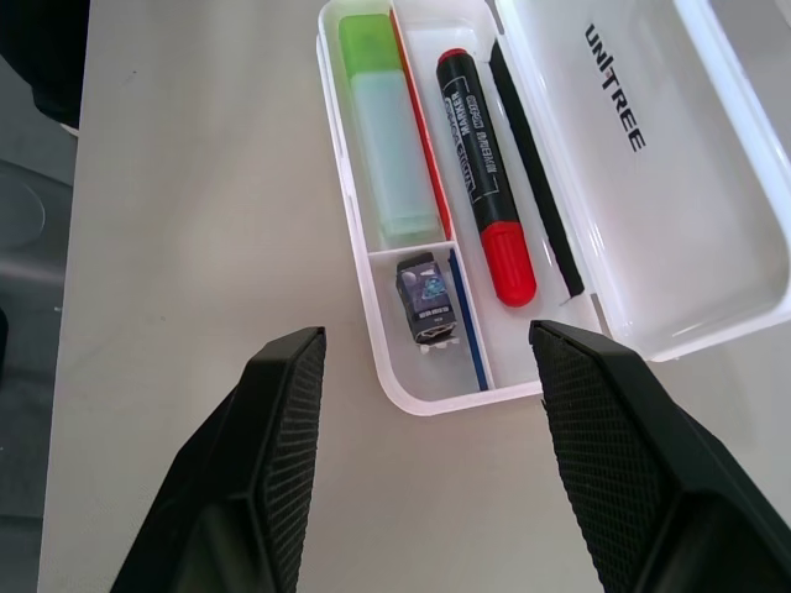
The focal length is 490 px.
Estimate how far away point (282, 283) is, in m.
0.200
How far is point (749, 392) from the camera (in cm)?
19.9
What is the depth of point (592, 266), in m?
0.193
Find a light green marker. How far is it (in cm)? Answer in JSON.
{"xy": [382, 116], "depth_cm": 22.5}
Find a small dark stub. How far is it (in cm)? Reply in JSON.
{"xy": [427, 300], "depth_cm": 19.3}
